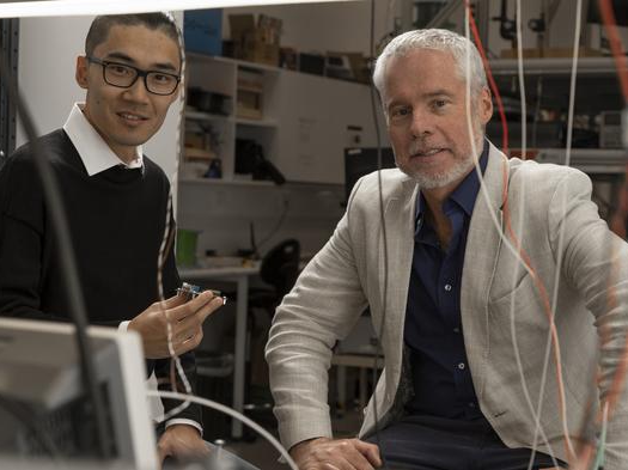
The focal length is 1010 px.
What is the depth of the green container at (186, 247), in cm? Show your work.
Endpoints: (188, 229), (185, 266)
Actual size ≈ 19.1 cm
Size in pixels = √((188 − 185)² + (266 − 229)²) = 37 px
Depth = focal length × actual size ÷ size in pixels = 1010 × 19.1 ÷ 37 = 521.4 cm
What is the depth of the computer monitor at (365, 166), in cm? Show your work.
Endpoints: (347, 148), (347, 199)
Actual size ≈ 21.9 cm
Size in pixels = 199 − 148 = 51 px
Depth = focal length × actual size ÷ size in pixels = 1010 × 21.9 ÷ 51 = 433.7 cm
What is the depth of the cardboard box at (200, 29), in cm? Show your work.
Endpoints: (203, 9), (203, 54)
Actual size ≈ 24.8 cm
Size in pixels = 54 − 9 = 45 px
Depth = focal length × actual size ÷ size in pixels = 1010 × 24.8 ÷ 45 = 556.6 cm
